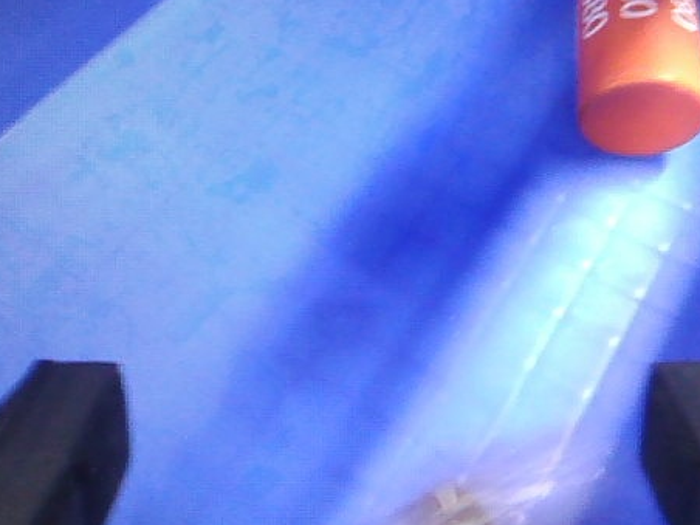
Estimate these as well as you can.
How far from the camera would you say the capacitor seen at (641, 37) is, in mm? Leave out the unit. 289
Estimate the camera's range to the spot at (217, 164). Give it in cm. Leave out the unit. 31.7
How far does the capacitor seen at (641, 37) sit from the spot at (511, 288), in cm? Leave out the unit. 11.2
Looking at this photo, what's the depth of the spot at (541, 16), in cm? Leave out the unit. 34.9
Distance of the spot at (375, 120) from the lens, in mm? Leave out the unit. 323
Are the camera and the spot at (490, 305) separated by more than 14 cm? Yes.
